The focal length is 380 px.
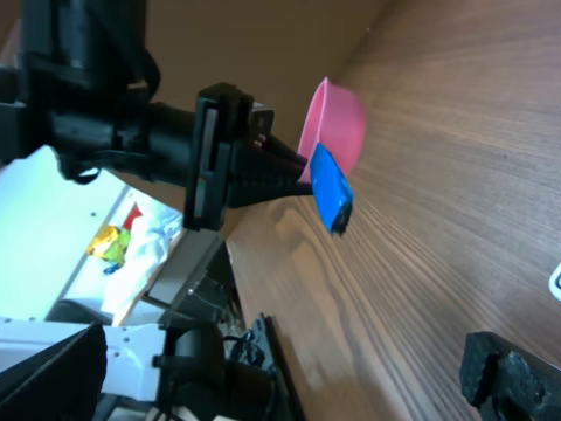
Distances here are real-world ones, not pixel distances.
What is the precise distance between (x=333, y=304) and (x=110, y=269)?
2.424 meters

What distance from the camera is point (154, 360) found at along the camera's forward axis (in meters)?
0.372

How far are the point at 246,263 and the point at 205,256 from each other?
1.684m

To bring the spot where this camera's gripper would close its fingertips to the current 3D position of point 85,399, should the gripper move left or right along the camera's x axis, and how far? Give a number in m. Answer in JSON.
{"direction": "left", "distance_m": 0.047}

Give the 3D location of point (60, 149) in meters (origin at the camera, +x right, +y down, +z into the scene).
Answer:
(-0.157, -0.044, 0.273)

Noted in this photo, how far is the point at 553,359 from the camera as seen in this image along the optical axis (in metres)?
0.250

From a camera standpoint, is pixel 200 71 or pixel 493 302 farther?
pixel 200 71

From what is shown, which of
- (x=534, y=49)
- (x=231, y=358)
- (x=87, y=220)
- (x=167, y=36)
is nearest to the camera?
(x=534, y=49)

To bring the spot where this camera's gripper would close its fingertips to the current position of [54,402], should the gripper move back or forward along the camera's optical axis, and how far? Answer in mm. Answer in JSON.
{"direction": "back", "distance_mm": 17}

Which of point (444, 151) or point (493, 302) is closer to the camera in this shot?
point (493, 302)

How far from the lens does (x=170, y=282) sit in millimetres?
2392

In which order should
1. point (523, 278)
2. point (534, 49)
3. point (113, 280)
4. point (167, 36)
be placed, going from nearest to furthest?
point (523, 278) < point (534, 49) < point (167, 36) < point (113, 280)

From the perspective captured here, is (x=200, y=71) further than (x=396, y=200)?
Yes

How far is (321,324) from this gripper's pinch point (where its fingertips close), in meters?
0.405

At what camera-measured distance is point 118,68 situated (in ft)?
0.849

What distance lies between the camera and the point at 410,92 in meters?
0.576

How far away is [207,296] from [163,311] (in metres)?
0.289

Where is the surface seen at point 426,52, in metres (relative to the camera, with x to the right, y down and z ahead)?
(0.233, -0.253, 0.596)

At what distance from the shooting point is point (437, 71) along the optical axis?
1.773 feet

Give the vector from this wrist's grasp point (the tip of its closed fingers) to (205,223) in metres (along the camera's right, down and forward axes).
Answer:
(-0.056, -0.025, 0.180)

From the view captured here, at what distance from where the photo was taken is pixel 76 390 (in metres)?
0.084

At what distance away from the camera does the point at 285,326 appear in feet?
1.801

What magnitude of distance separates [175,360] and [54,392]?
321mm

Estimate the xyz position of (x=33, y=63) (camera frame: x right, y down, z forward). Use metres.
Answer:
(-0.160, -0.095, 0.248)

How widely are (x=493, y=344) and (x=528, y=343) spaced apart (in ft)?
0.768

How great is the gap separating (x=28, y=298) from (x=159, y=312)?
0.948m

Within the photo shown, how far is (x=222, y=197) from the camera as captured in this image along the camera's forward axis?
0.872 feet
